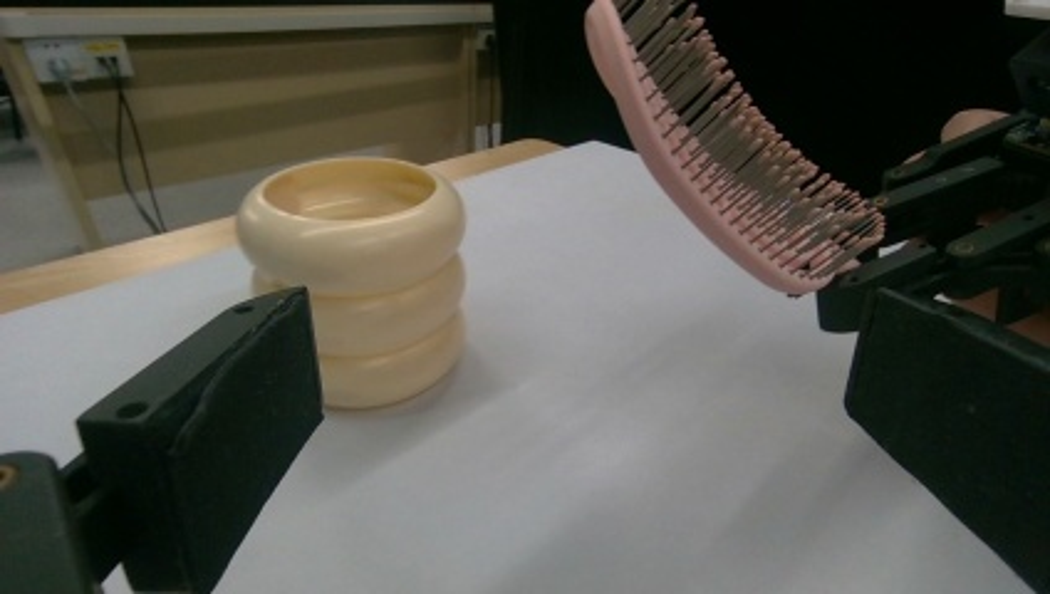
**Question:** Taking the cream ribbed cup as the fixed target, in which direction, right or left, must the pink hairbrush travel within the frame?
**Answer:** Left

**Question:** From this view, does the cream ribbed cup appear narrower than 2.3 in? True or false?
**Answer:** False

